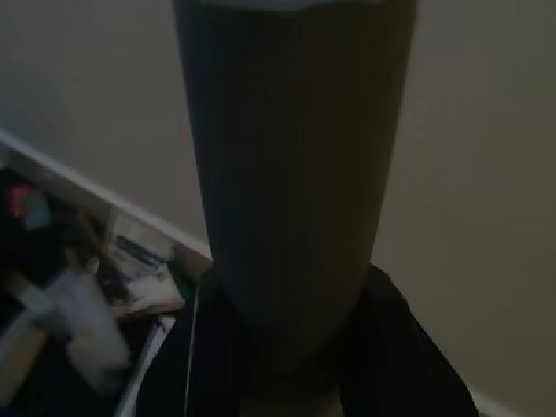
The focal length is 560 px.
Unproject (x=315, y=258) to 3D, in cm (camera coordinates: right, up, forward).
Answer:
(0.4, -0.6, 6.9)

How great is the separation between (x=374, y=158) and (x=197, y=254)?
0.743 metres

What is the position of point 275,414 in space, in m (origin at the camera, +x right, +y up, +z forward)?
(-0.001, -0.032, 0.091)

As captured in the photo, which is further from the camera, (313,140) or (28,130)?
(28,130)

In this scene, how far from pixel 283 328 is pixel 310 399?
0.060 ft

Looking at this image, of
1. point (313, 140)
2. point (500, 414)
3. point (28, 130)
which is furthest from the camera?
point (28, 130)

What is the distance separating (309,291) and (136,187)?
736mm

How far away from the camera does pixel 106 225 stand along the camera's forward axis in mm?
877

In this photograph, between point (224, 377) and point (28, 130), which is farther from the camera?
point (28, 130)

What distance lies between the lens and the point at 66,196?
2.943ft

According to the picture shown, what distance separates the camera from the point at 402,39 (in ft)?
0.201

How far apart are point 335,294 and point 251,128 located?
1.09 inches

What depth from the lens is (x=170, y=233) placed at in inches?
31.59

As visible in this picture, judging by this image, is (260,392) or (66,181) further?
(66,181)

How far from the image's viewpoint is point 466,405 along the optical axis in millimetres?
72

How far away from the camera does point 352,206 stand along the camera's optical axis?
65mm

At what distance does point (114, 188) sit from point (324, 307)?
782 millimetres

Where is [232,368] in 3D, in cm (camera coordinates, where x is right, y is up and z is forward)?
(-0.6, -1.9, 6.9)

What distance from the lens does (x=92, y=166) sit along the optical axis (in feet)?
2.643

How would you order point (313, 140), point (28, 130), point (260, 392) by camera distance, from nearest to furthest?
point (313, 140) → point (260, 392) → point (28, 130)

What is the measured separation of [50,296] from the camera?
827 millimetres

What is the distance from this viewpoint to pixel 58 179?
87.5 centimetres
